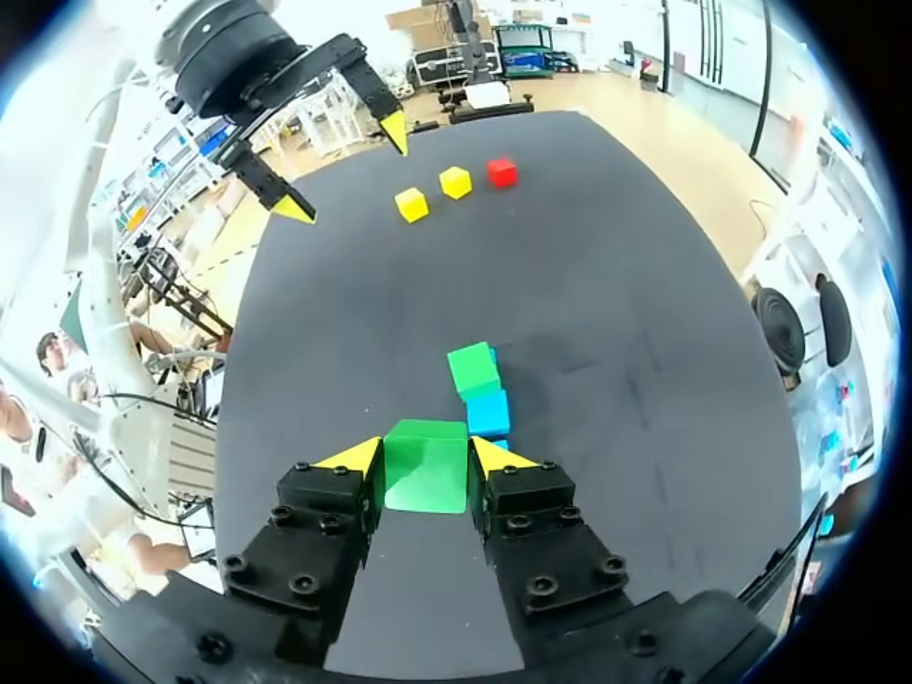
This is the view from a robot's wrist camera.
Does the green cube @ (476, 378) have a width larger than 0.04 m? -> no
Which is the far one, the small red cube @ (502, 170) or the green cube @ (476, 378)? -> the small red cube
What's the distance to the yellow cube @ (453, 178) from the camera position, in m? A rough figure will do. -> 0.36 m
